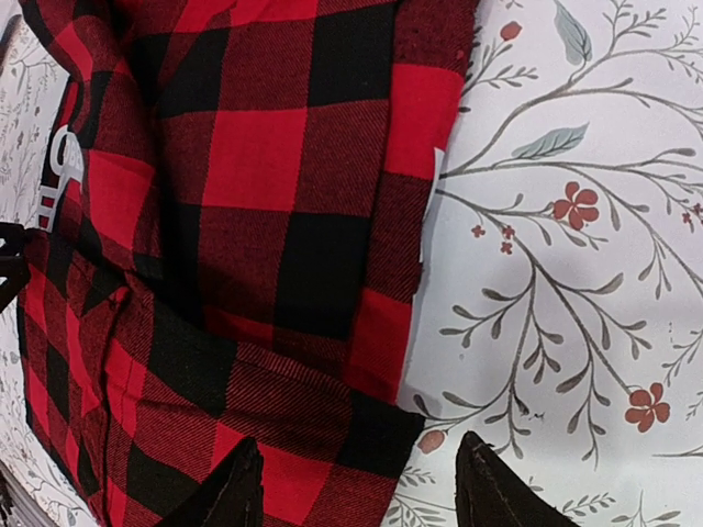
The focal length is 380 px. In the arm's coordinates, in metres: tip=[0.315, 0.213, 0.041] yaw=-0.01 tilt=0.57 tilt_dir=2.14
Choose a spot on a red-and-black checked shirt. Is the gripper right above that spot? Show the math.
Red-and-black checked shirt: at (215, 299)
Going straight down, the gripper lands at: (371, 436)
Gap right in the picture ≈ -0.062 m
Gap up in the picture ≈ 0.041 m
Picture right, in the arm's axes = (cos(yaw), sin(yaw)) = (cos(-0.01), sin(-0.01)) = (1.000, -0.010)
Picture up, in the arm's axes = (-sin(yaw), cos(yaw)) = (0.010, 1.000)
Move = gap right × picture right + gap up × picture up = -0.062 × (1.000, -0.010) + 0.041 × (0.010, 1.000) = (-0.062, 0.042) m
Goal = tip + move = (0.315, 0.213) + (-0.062, 0.042) = (0.253, 0.255) m
Distance to move = √((-0.062)² + 0.042²) = 0.075 m
Lined up (within 0.02 m)? 0.075 ≥ 0.02, so no
